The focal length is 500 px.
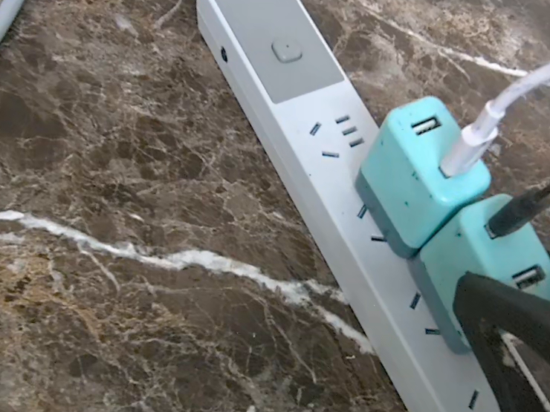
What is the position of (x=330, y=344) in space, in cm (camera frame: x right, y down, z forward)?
(2.5, 5.8, 21.3)

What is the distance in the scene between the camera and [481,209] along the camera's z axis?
6.26 inches

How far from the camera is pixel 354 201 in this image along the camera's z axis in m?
0.211

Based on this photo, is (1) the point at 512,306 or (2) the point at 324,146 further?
(2) the point at 324,146

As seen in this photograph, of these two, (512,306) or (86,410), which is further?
(86,410)

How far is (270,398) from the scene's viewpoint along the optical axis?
0.200 metres

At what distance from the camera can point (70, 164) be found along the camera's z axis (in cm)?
23.8

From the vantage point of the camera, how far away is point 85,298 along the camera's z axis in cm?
21.2

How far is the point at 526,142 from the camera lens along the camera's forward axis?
278 mm

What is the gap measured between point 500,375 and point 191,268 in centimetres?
13.3

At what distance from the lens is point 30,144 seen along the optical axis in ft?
0.789

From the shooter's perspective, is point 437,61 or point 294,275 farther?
point 437,61

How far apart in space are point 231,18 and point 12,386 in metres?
0.173

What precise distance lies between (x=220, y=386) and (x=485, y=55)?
0.242 metres

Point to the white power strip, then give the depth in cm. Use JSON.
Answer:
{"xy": [296, 136], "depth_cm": 22.3}

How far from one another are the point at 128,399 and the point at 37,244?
72 millimetres

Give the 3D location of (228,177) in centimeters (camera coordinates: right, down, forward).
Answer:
(-2.0, -1.1, 24.5)

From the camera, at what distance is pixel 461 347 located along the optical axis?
18.2cm
